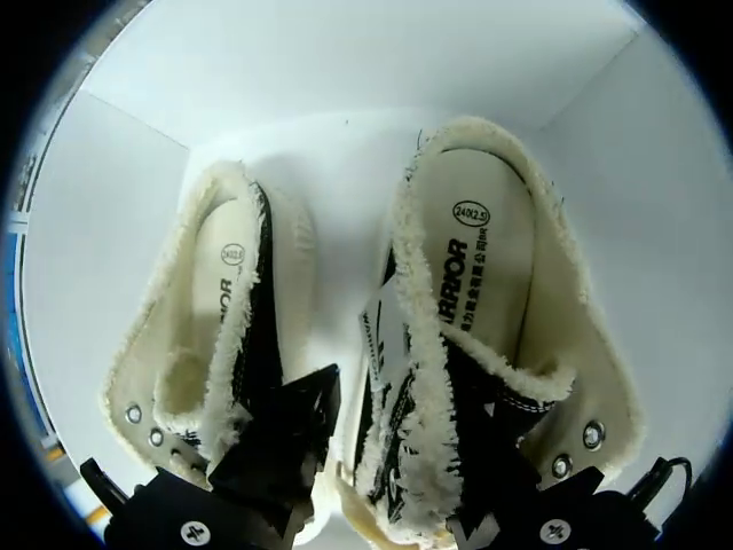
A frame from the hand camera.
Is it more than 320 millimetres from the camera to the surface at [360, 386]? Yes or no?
no
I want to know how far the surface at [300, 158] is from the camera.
roughly 132 millimetres
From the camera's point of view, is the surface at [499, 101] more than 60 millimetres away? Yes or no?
yes
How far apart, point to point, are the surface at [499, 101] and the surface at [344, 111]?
roughly 103 millimetres
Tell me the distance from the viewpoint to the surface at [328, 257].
roughly 133 millimetres
